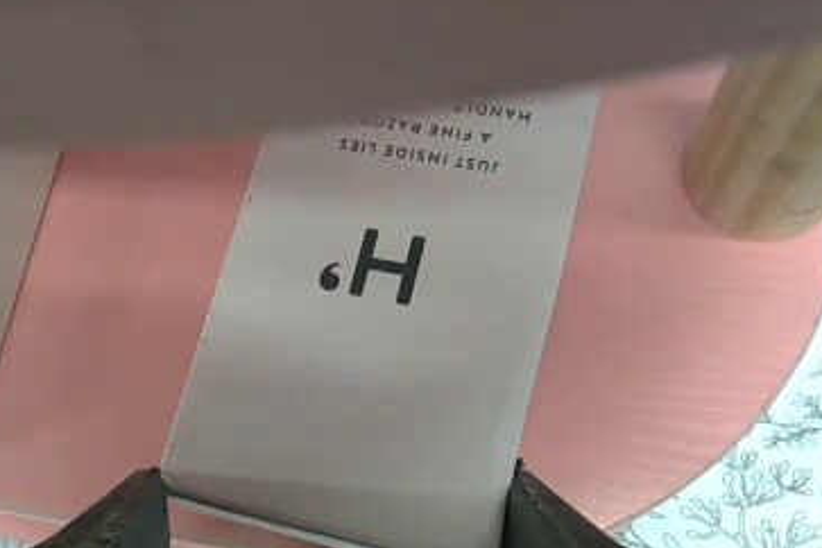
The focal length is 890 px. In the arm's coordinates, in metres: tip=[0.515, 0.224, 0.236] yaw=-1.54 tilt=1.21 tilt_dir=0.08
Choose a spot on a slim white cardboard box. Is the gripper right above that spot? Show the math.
Slim white cardboard box: at (354, 404)
Spot straight below the gripper: (334, 493)
Offset right in the image ≈ 0.005 m
Offset up in the image ≈ 0.011 m
Image right, in the arm's axes = (cos(yaw), sin(yaw)) = (cos(-1.54), sin(-1.54)) = (0.031, -1.000)
Image up, in the arm's axes = (-sin(yaw), cos(yaw)) = (1.000, 0.031)
Move = offset right × image right + offset up × image up = 0.005 × (0.031, -1.000) + 0.011 × (1.000, 0.031) = (0.011, -0.005) m
Target = tip + move = (0.515, 0.224) + (0.011, -0.005) = (0.526, 0.219) m
Length of the move = √(0.011² + (-0.005)²) = 0.012 m
Lined up (within 0.02 m)? 0.012 < 0.02, so yes
